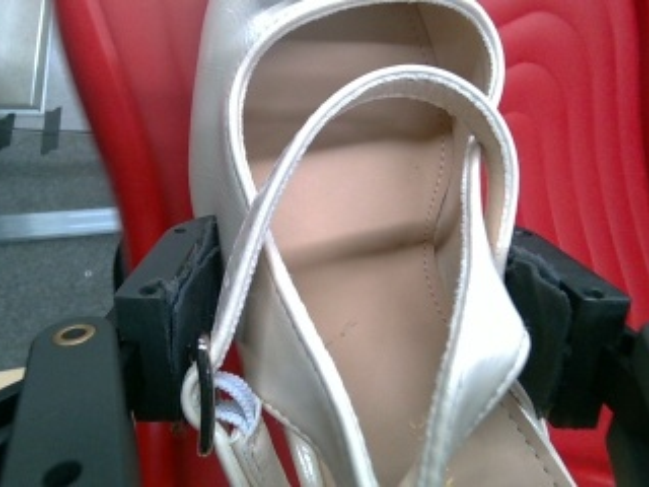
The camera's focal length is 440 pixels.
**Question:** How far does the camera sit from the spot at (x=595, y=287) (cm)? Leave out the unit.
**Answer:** 7.7

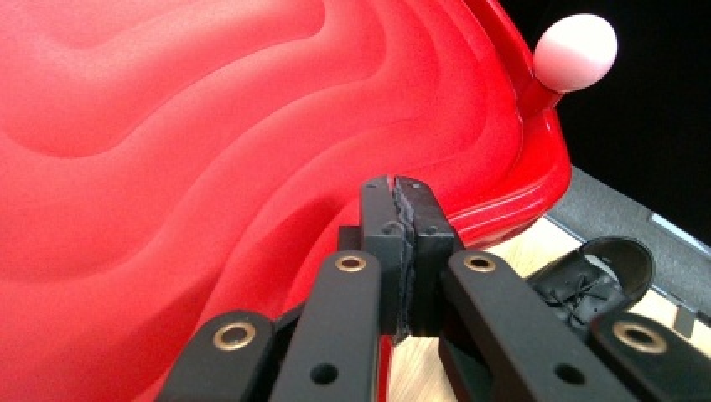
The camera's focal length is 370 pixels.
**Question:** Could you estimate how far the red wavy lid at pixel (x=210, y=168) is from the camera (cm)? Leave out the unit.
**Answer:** 9.5

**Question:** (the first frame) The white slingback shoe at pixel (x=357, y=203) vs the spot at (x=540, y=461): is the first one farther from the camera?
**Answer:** yes

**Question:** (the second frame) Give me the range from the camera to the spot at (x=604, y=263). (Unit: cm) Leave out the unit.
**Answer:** 41.9

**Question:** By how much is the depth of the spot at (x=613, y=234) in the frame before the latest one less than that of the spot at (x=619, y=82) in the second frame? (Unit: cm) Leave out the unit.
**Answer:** 84.2

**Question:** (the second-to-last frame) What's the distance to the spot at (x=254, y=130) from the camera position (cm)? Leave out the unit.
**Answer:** 11.6

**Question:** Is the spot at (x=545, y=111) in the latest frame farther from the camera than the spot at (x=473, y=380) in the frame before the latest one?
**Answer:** yes

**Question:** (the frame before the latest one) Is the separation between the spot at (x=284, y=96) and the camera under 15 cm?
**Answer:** yes

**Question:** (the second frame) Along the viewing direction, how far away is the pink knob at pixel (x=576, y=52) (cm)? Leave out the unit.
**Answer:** 14.2

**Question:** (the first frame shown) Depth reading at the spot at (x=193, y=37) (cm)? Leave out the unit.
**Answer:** 14.0

